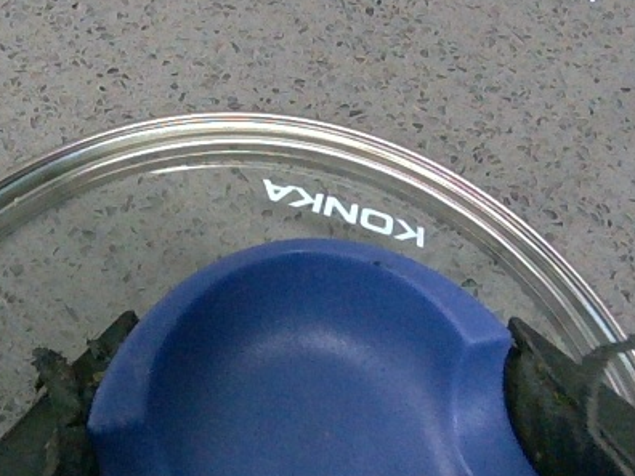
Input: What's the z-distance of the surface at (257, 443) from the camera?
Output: 3.1 in.
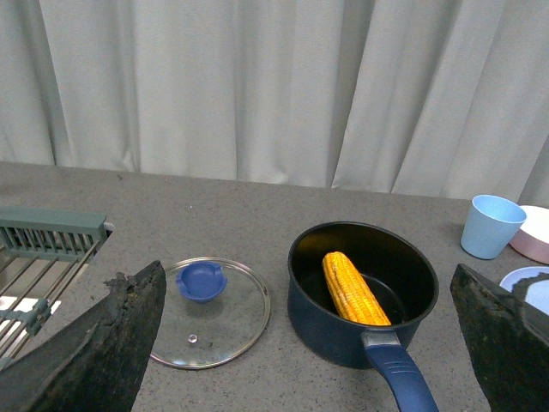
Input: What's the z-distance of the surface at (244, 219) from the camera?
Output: 23.9 in.
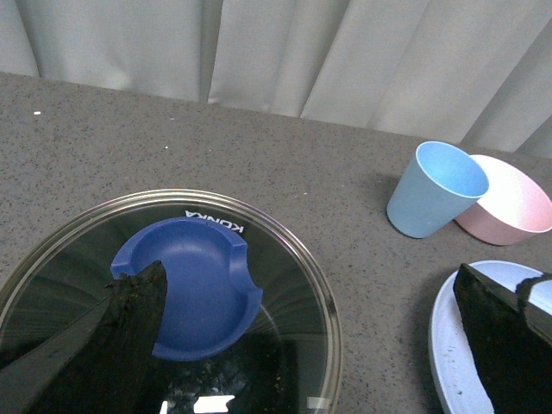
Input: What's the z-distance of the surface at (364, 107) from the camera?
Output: 18.2 in.
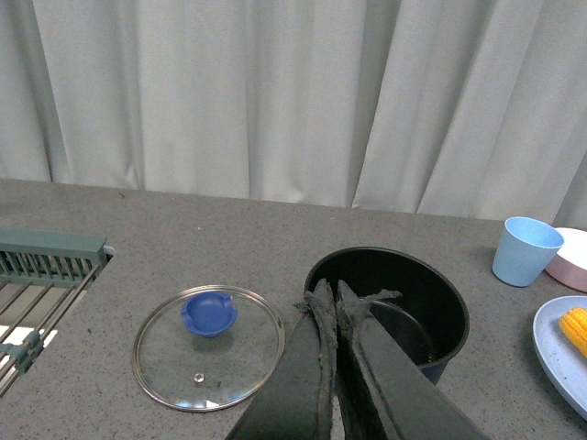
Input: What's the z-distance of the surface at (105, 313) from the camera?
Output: 17.8 in.
